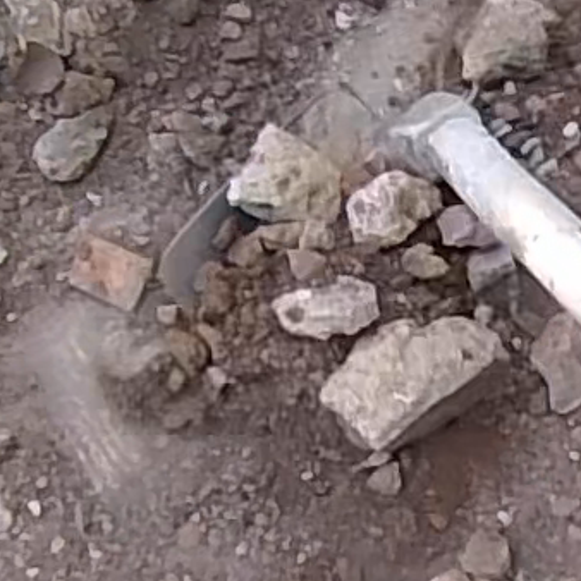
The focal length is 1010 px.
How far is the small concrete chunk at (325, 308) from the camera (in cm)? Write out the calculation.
Edges: (279, 325), (377, 296)
Actual size ≈ 7.2 cm
Size in pixels = √((377 - 279)² + (325 - 296)²) = 102 px
Distance = focal length × actual size / size in pixels = 1010 × 7.2 / 102 = 71.3 cm
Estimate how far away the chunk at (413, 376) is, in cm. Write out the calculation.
Edges: (343, 431), (493, 331)
Actual size ≈ 12.5 cm
Size in pixels = √((493 - 343)² + (431 - 331)²) = 180 px
Distance = focal length × actual size / size in pixels = 1010 × 12.5 / 180 = 70.1 cm
